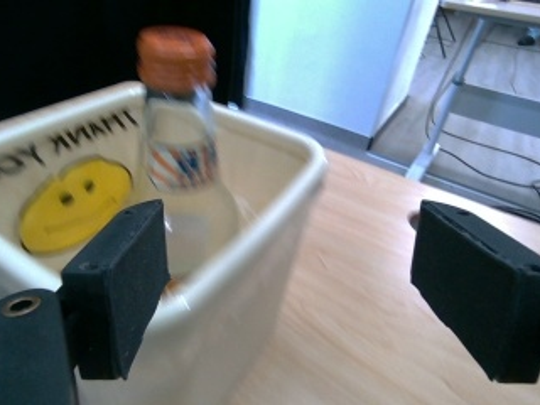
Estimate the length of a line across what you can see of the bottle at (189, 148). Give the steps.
Real size: about 3.0 cm
Edges: (144, 156), (215, 145)
Apparent size = sqrt((215 - 144)^2 + (156 - 145)^2) = 72 px
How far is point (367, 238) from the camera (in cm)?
38.1
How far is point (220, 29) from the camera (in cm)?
142.3
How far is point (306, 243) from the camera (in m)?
0.366
